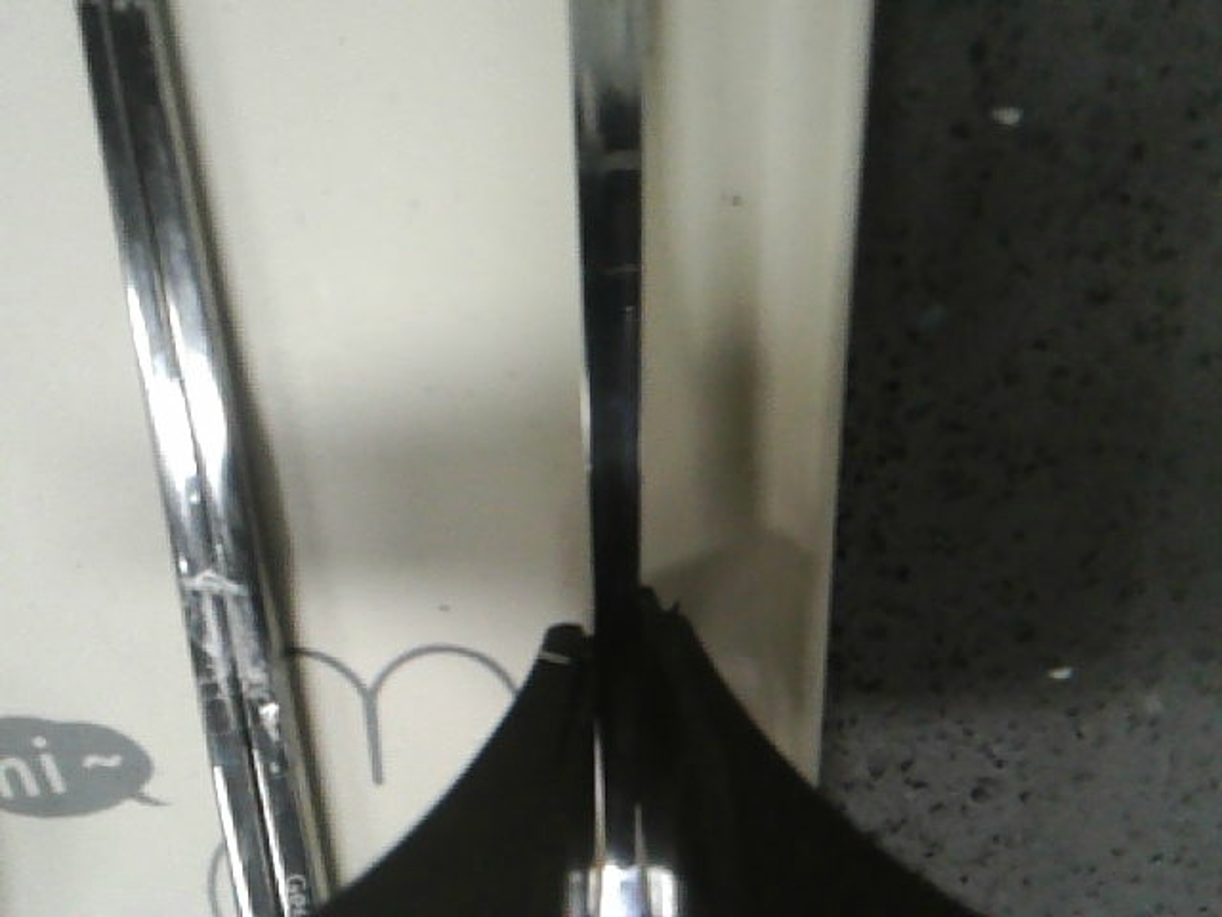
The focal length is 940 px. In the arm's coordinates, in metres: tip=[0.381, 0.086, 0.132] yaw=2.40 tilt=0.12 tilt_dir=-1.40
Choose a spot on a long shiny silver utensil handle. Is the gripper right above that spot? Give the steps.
Long shiny silver utensil handle: pixel (260, 784)
Spot straight below the gripper: (638, 631)
Offset right in the image ≈ -0.056 m
Offset up in the image ≈ -0.023 m
Image right, in the arm's axes = (cos(yaw), sin(yaw)) = (cos(2.40), sin(2.40)) = (-0.737, 0.675)
Image up, in the arm's axes = (-sin(yaw), cos(yaw)) = (-0.675, -0.737)
Move = offset right · image right + offset up · image up = -0.056 · (-0.737, 0.675) + (-0.023) · (-0.675, -0.737) = (0.057, -0.021) m
Goal = tip + move = (0.381, 0.086) + (0.057, -0.021) = (0.438, 0.065) m
Length of the move = √(0.057² + (-0.021)²) = 0.061 m
Lined up (within 0.02 m)? 0.061 ≥ 0.02, so no
